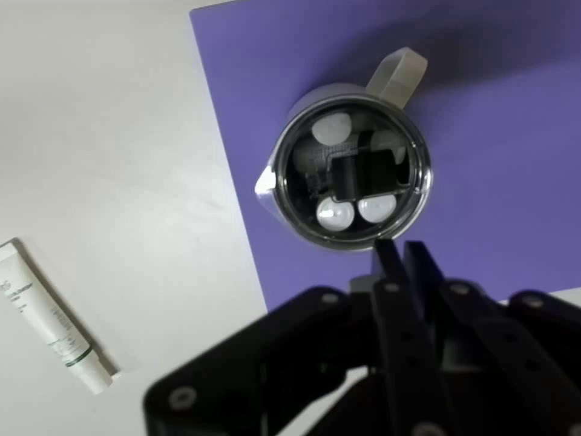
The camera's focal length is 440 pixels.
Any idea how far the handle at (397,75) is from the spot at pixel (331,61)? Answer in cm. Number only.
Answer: 9.3
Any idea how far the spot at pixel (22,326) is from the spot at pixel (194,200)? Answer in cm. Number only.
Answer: 18.9
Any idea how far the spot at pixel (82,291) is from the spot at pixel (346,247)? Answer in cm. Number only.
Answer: 24.1
